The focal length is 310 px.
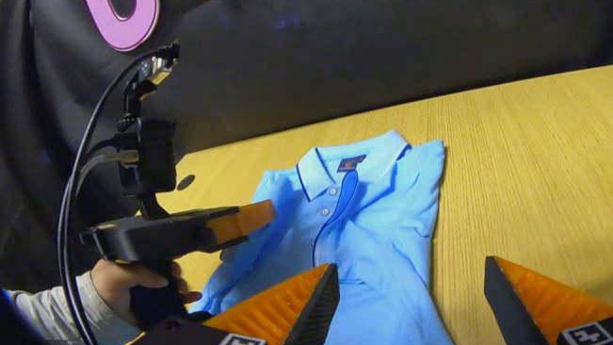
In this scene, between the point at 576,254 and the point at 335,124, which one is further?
the point at 335,124

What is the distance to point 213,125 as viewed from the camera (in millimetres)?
633

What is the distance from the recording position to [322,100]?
524 mm

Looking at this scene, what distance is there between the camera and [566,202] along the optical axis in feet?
0.67

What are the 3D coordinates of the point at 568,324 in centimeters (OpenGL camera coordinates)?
(7.8, -6.4, -6.0)

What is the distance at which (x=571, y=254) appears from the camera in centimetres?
17.0

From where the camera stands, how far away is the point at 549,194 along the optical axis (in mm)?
221

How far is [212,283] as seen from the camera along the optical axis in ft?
1.12

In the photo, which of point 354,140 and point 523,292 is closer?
point 523,292

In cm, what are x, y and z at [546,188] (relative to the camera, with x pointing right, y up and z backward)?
(23.2, -2.5, -22.8)

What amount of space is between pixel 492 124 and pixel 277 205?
1.027 feet

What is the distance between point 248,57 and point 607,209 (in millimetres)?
565

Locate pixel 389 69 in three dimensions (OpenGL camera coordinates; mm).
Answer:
(127, 189, -445)

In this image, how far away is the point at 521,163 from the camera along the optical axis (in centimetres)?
26.7

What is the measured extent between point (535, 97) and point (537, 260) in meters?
0.29

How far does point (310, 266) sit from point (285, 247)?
0.161ft

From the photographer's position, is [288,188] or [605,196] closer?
[605,196]

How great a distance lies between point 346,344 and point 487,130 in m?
0.33

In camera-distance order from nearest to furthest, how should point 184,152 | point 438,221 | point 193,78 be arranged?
1. point 438,221
2. point 193,78
3. point 184,152

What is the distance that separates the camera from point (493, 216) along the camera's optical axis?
0.799 ft

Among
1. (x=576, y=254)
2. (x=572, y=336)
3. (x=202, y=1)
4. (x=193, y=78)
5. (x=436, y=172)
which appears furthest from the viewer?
(x=193, y=78)

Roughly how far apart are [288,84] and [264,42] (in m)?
0.10

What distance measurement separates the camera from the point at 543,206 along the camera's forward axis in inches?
8.54
